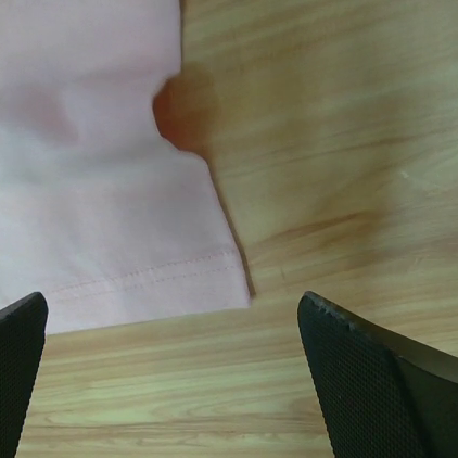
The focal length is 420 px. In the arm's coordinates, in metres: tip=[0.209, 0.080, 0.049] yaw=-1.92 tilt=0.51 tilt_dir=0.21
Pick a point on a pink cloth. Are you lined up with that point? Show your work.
Pink cloth: at (5, 169)
Going straight down, the gripper lands at: (196, 266)
Error right in the picture ≈ -0.087 m
Error up in the picture ≈ 0.035 m
Picture right, in the arm's axes = (cos(yaw), sin(yaw)) = (cos(-1.92), sin(-1.92)) = (-0.342, -0.940)
Picture up, in the arm's axes = (-sin(yaw), cos(yaw)) = (0.940, -0.342)
Move = error right * picture right + error up * picture up = -0.087 * (-0.342, -0.940) + 0.035 * (0.940, -0.342) = (0.063, 0.070) m
New position = tip + move = (0.209, 0.080) + (0.063, 0.070) = (0.272, 0.150) m
Length of the move = sqrt(0.063^2 + 0.070^2) = 0.094 m
Lined up (within 0.02 m)? 0.094 >= 0.02, so no
